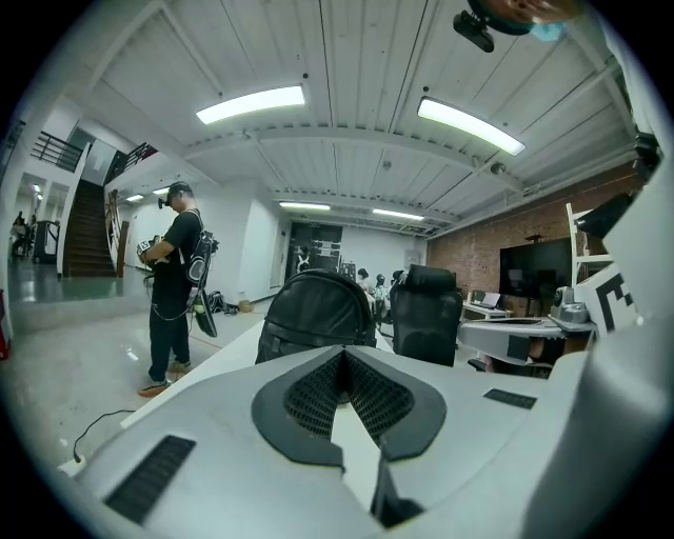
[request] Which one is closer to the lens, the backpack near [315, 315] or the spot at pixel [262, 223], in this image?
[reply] The backpack near [315, 315]
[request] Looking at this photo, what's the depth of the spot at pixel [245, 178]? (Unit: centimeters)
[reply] Around 291.8 centimeters
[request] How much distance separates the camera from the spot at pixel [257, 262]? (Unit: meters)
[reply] Around 3.549 meters
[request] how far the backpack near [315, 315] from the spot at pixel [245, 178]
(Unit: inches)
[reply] Around 152.9 inches
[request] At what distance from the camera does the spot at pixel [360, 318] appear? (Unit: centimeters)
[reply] Around 37.5 centimeters
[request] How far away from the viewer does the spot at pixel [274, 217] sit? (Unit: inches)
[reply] Around 158.5 inches
